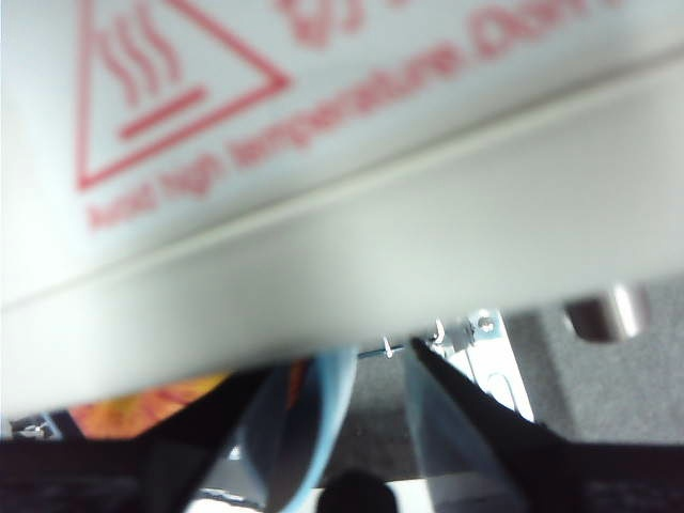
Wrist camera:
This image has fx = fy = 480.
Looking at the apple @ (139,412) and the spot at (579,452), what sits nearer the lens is the spot at (579,452).
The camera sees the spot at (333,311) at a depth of 64mm.
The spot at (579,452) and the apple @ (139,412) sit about 112mm from each other.
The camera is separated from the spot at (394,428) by 270mm.
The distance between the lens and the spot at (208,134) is 60mm.
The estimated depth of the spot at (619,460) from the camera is 56mm.
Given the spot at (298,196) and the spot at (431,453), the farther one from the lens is the spot at (431,453).
